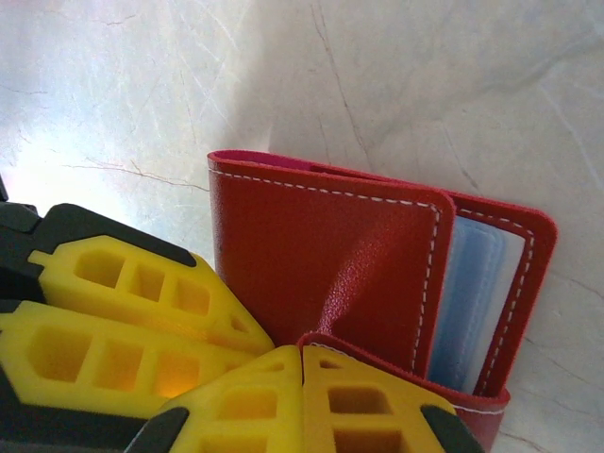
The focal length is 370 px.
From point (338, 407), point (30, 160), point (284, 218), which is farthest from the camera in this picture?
point (30, 160)

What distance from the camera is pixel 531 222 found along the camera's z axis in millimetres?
72

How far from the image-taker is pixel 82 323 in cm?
7.8

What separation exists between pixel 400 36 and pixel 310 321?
7.2 cm

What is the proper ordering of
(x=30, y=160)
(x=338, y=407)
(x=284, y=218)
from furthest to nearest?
1. (x=30, y=160)
2. (x=284, y=218)
3. (x=338, y=407)

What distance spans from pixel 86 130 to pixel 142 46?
0.170 feet

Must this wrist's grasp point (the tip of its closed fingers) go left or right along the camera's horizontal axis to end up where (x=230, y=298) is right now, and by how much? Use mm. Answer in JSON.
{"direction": "left", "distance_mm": 21}

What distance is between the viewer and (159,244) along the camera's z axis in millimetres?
106

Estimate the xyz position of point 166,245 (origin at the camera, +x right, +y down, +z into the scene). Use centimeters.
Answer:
(-3.8, 0.5, 10.8)

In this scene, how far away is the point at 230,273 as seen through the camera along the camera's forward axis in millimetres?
110

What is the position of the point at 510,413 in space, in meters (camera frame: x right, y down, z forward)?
(0.052, 0.045, 0.090)

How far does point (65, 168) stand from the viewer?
17.3 cm

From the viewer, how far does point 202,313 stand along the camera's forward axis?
10.0cm

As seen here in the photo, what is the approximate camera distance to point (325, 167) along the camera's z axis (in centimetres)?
9.8

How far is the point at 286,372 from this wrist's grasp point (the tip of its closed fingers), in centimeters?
1.8

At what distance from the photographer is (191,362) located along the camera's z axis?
0.282ft

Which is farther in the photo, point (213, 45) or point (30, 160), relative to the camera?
point (30, 160)

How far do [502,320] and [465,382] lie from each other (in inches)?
0.71

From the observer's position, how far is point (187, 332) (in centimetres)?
9.3

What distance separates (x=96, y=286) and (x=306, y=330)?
0.173ft

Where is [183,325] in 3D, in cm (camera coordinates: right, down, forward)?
(-2.8, 2.4, 9.2)

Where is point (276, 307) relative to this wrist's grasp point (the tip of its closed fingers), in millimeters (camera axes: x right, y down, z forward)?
(-7, -13, 10)

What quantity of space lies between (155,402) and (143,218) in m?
0.091

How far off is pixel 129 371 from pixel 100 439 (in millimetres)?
16

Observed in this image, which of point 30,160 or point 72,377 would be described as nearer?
point 72,377

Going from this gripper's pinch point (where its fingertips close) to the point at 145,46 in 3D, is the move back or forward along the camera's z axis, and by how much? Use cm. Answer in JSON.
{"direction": "forward", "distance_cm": 3.3}
